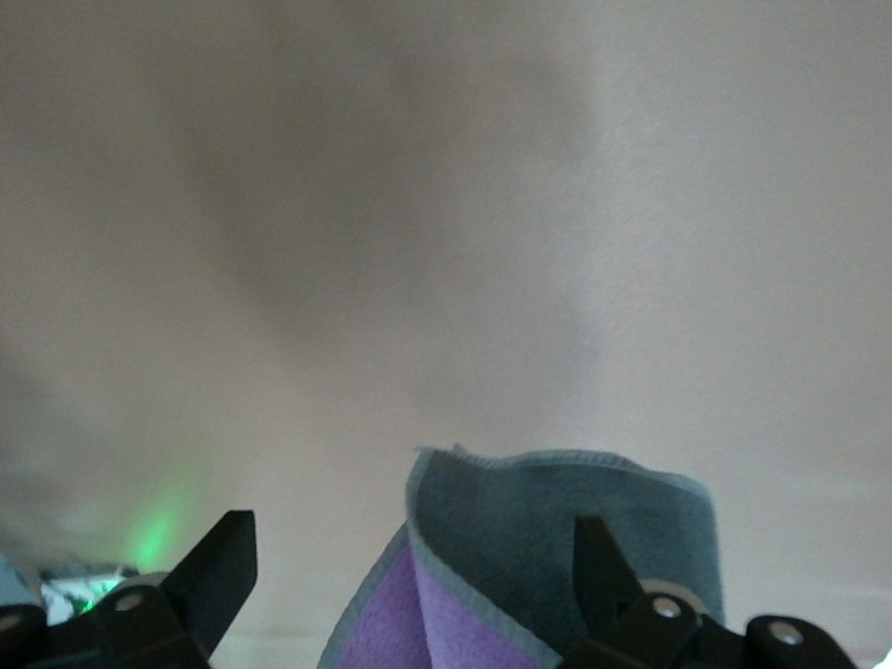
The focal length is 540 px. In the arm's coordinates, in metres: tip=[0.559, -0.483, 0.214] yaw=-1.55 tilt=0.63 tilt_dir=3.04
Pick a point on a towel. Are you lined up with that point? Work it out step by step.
Towel: pixel (468, 591)
Going straight down, the gripper lands at: (417, 533)
Gap right in the image ~ 0.016 m
Gap up in the image ~ 0.023 m (measured parallel to the ground, though from here the point appears below the landing spot)
Image right, in the arm's axes = (cos(yaw), sin(yaw)) = (cos(-1.55), sin(-1.55)) = (0.021, -1.000)
Image up, in the arm's axes = (-sin(yaw), cos(yaw)) = (1.000, 0.021)
Move = gap right * image right + gap up * image up = 0.016 * (0.021, -1.000) + 0.023 * (1.000, 0.021) = (0.023, -0.016) m
New position = tip + move = (0.559, -0.483) + (0.023, -0.016) = (0.582, -0.499) m
Length of the move = sqrt(0.023**2 + (-0.016)**2) = 0.028 m
Lined up (within 0.02 m)? 0.028 >= 0.02, so no
